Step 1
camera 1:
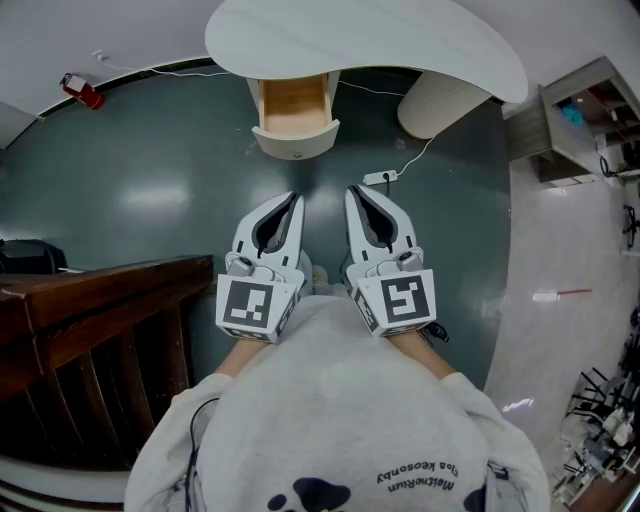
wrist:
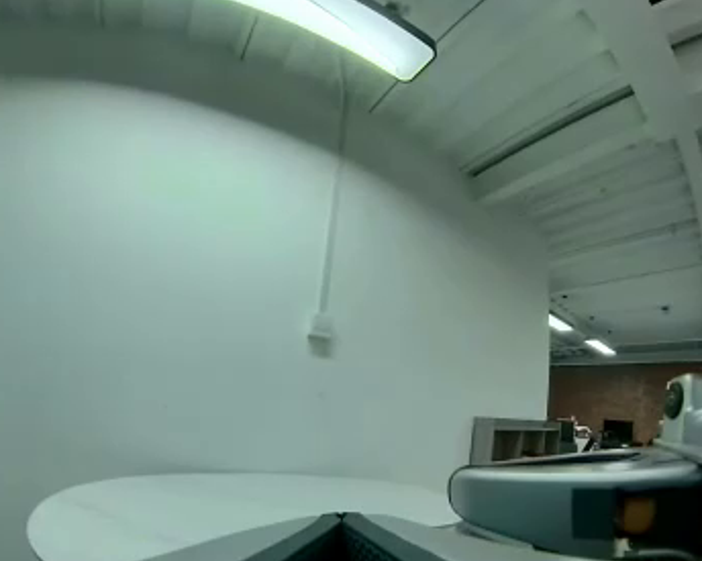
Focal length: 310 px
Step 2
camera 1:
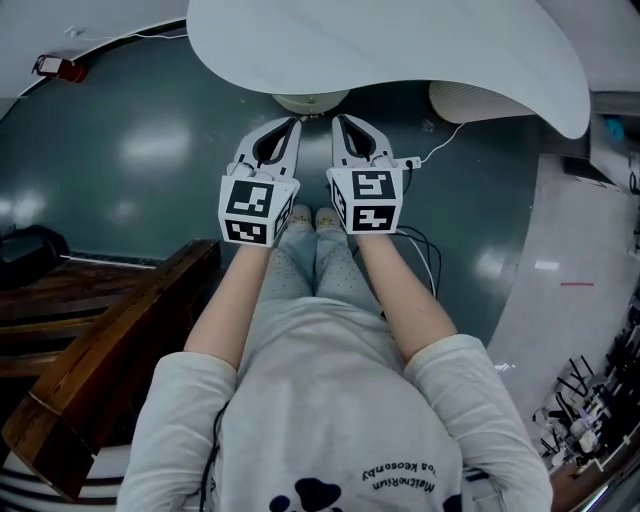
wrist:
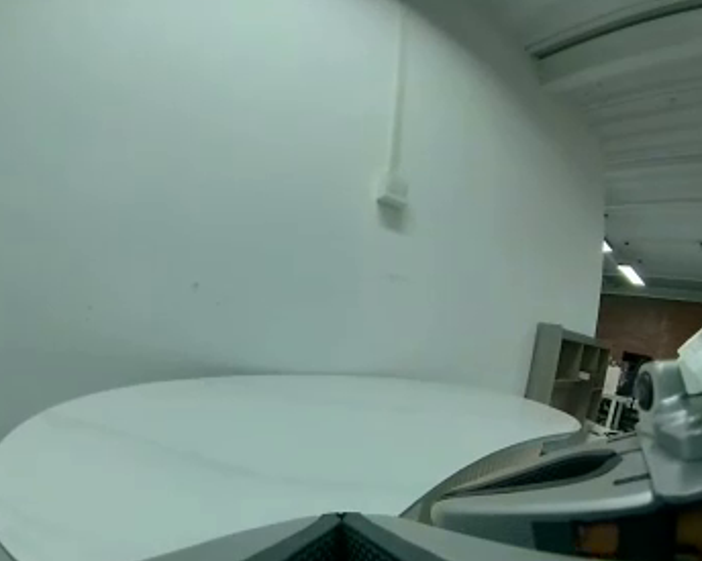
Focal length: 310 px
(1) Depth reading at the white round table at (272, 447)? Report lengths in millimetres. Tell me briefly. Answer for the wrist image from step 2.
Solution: The depth of the white round table at (272, 447) is 353mm.
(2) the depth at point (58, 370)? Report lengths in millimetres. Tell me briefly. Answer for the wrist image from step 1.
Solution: Along the camera's viewing axis, point (58, 370) is 721mm out.
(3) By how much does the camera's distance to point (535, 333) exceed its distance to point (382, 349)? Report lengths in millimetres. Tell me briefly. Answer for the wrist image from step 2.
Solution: Along the depth axis, point (535, 333) lies beyond point (382, 349) by 475mm.
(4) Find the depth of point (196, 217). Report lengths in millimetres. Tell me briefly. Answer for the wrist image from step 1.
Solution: Judging by eye, point (196, 217) is 1111mm from the camera.
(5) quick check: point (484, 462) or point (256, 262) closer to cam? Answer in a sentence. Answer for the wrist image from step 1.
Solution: Measured from the camera, the closer of point (484, 462) and point (256, 262) is point (256, 262).
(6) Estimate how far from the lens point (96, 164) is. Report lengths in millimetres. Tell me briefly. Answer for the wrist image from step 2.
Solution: Point (96, 164) is at a depth of 612mm.
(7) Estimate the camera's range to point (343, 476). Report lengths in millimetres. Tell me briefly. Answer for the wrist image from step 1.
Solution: Judging by eye, point (343, 476) is 1082mm from the camera.
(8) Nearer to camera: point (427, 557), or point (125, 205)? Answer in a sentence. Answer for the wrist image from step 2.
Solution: Of point (427, 557) and point (125, 205), the lower depth value goes to point (427, 557).
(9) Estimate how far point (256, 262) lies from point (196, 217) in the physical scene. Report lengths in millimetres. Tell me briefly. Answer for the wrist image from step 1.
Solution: A string stretched from point (196, 217) to point (256, 262) would measure 283mm.
